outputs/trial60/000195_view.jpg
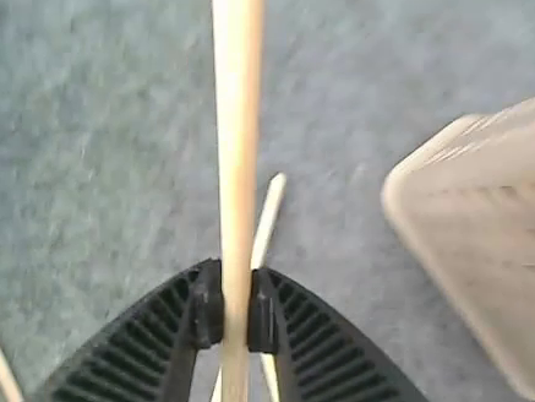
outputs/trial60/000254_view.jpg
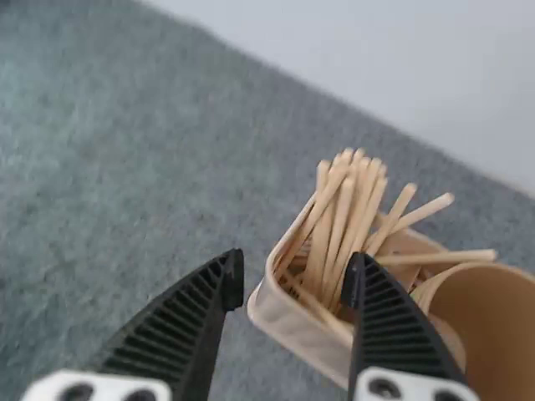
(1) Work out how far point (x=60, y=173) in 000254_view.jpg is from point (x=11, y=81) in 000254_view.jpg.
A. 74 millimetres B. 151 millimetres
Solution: B
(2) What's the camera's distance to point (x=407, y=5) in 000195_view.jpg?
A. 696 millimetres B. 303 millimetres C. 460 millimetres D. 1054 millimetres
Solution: B
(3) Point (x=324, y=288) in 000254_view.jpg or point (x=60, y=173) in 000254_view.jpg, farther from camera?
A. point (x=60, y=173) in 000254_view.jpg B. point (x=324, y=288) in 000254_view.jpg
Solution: A
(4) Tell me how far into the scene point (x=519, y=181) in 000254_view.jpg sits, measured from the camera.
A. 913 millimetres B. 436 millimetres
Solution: B
